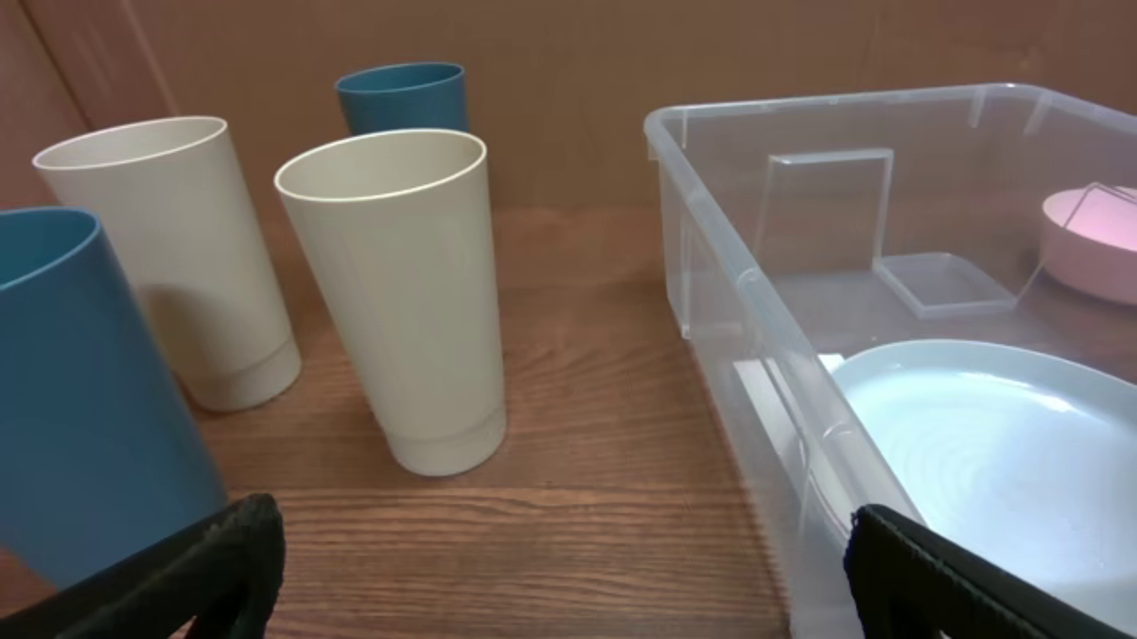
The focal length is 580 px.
est. length of the beige cup at [409, 316] = 174mm.
camera-to-container at [858, 240] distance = 446mm.
estimated width of the beige cup at [409, 316] = 75mm.
estimated depth of the blue cup at [109, 471] = 219mm.
estimated depth of the beige cup at [409, 316] = 247mm.
